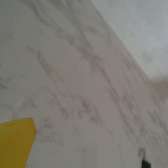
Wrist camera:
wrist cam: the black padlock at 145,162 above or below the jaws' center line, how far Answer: Down 31.4 cm.
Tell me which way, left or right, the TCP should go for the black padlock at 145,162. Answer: Right.
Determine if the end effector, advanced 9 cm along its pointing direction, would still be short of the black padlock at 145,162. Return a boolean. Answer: True
